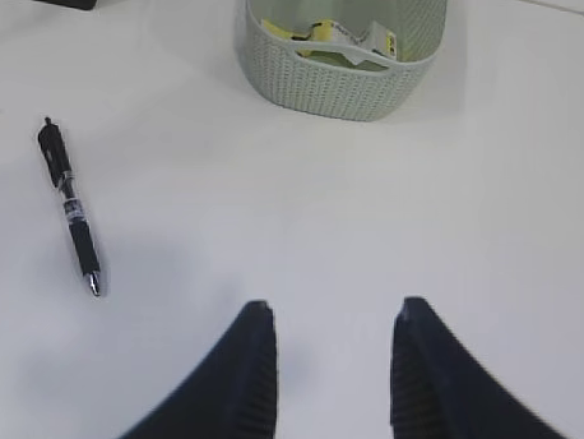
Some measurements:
**What's the range from the camera to the surface at <399, 366>? [millimeters] Leave out the unit.**
109

**Find the distance between the surface at <168, 70> and the camera. [millimeters] Leave out the unit.**
520

**Compute the depth of the green basket seen at <342, 83> in camera coordinates. [millimeters] Leave out the unit.**
458

**what depth is the surface at <386, 299> at
[millimeters] Leave out the unit.**
451

**Measure how far the surface at <527, 336> and the surface at <339, 402> are from each other. [millimeters] Leave out the unit.**
148

**Give the depth of the surface at <429, 246> relative to the camera. [millimeters] Leave out the unit.**
474

